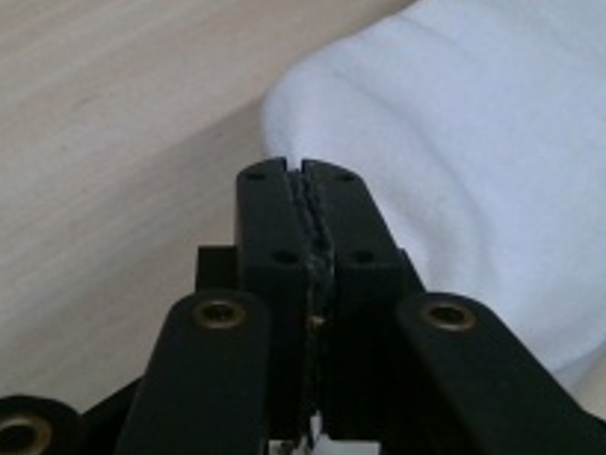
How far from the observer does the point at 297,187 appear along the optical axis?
0.319ft

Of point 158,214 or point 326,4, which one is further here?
point 326,4

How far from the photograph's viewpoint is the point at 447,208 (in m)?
0.118

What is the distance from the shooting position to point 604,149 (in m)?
0.151

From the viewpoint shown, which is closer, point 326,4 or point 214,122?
point 214,122

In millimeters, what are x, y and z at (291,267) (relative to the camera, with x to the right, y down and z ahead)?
(-2, 5, 78)

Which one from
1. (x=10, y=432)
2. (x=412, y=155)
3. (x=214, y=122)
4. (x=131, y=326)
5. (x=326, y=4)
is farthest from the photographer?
(x=326, y=4)

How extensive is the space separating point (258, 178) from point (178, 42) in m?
0.102

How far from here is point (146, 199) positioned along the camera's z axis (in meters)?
0.159

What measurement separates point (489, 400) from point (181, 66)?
0.143 m

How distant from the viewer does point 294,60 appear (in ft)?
0.629

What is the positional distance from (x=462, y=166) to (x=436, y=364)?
7.4cm

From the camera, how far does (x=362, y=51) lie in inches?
5.40

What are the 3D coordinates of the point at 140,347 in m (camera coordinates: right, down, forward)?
(-0.037, 0.027, 0.144)

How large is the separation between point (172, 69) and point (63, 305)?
74 mm

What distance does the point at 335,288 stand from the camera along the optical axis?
0.259 feet

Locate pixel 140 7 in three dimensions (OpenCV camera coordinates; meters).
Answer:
(-0.049, -0.066, 0.183)

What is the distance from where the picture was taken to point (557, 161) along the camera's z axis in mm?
145

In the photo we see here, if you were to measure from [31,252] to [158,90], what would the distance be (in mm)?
58

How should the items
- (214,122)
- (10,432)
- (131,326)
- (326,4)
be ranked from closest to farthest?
1. (10,432)
2. (131,326)
3. (214,122)
4. (326,4)

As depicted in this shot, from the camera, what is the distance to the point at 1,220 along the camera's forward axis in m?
0.145

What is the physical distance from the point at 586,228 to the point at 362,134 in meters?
0.053

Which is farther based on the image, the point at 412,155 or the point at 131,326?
the point at 131,326
